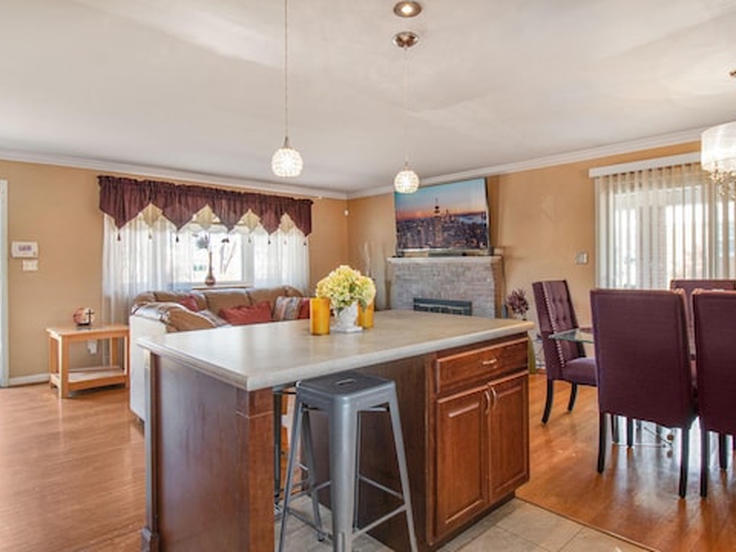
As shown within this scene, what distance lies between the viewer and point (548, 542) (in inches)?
79.5

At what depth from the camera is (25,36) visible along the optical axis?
2.45 metres

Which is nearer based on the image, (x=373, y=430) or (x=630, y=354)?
(x=373, y=430)

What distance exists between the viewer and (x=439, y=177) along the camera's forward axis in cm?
640

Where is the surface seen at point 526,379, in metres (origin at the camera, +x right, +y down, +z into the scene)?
(0.81, 0.53, 2.34)

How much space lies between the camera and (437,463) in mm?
1854

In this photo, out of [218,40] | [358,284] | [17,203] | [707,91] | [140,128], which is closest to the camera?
[358,284]

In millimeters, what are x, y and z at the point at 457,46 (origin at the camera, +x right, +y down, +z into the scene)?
(496, -1263, 2522)

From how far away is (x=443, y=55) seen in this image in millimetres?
2635

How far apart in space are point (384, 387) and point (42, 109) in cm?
356

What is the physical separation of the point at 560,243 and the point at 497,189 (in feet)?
3.50

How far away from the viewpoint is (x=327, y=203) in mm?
7585

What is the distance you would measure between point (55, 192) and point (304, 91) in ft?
11.6

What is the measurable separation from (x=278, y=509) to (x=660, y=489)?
2.03m

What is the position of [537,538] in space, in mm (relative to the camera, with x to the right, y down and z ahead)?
(761, 1179, 2043)

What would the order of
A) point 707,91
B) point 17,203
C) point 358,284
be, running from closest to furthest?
1. point 358,284
2. point 707,91
3. point 17,203

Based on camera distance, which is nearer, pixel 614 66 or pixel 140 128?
pixel 614 66

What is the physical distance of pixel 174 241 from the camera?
586 centimetres

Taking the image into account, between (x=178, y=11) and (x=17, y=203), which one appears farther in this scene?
(x=17, y=203)

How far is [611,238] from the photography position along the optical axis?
187 inches

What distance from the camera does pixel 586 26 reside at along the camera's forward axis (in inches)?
91.0

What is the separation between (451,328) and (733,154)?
221cm

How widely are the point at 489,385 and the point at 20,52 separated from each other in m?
3.12
